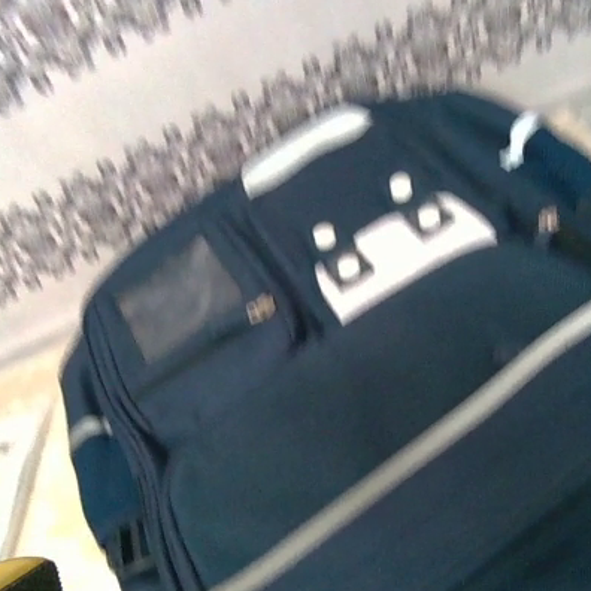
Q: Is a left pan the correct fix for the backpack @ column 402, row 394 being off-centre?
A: No.
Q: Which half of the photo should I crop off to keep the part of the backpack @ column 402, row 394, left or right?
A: Left.
